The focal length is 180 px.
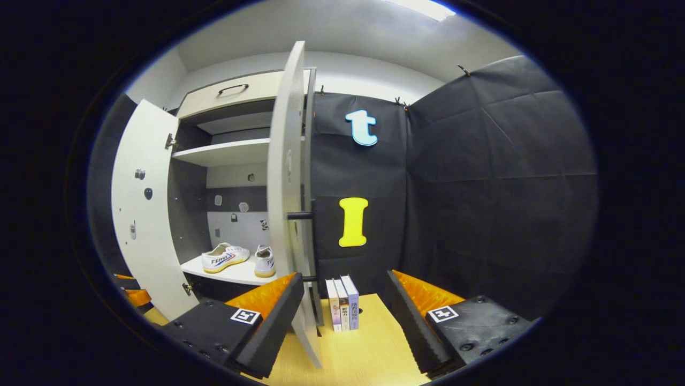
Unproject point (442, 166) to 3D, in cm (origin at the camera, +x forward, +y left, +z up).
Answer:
(71.3, -48.2, 16.6)

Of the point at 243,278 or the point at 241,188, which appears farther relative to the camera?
the point at 241,188

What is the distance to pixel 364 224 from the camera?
0.89 metres

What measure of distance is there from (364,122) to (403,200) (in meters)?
0.57

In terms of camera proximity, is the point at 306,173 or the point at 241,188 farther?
the point at 241,188

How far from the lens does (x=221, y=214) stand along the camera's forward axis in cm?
61.4

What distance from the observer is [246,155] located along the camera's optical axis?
525 millimetres

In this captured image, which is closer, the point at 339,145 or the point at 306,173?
the point at 306,173

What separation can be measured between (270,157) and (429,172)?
2.721ft

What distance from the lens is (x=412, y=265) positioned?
85.4cm

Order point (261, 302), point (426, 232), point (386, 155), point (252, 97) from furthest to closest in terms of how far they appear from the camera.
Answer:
point (386, 155), point (426, 232), point (252, 97), point (261, 302)

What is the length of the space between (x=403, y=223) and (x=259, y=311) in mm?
983

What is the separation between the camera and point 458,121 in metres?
0.59

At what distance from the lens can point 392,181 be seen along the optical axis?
94.3 centimetres

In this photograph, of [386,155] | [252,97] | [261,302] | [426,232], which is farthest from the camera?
[386,155]

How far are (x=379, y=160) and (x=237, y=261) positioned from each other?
34.67 inches

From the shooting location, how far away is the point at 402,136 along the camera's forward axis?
0.98 meters

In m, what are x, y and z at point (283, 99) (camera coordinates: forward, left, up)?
(0.165, 0.072, 0.134)

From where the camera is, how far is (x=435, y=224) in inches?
29.31

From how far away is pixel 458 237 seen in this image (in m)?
0.60

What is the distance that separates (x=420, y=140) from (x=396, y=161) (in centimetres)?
20.5

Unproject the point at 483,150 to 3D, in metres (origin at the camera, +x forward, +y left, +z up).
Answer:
(0.487, -0.565, 0.212)

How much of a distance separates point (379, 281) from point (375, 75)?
1.71 meters
